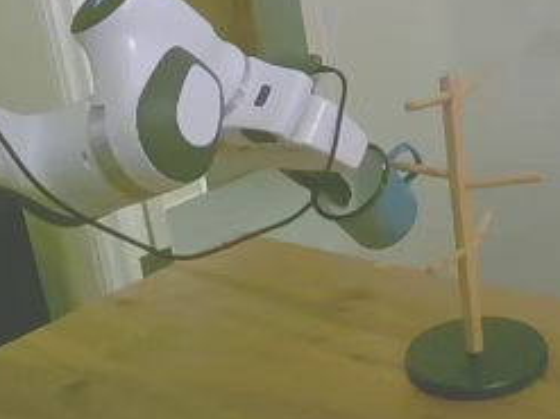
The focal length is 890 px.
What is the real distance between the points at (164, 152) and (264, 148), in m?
0.184
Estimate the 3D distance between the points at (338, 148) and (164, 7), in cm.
19.4
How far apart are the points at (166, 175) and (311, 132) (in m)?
0.147
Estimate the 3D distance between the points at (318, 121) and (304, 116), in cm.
1.3
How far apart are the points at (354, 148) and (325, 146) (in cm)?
3.5
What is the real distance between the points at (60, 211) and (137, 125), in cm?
12.6
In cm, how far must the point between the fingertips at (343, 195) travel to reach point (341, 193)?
1.8
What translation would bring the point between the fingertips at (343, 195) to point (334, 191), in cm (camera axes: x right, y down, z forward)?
-0.8, -0.7, -3.0
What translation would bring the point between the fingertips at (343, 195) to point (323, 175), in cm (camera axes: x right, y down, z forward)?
-1.9, -2.4, -5.1
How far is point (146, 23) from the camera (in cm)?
69.7
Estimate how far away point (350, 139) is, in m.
0.800
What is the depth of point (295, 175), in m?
0.903
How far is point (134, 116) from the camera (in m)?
0.661
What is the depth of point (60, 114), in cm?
71.9
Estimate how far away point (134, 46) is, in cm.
68.8
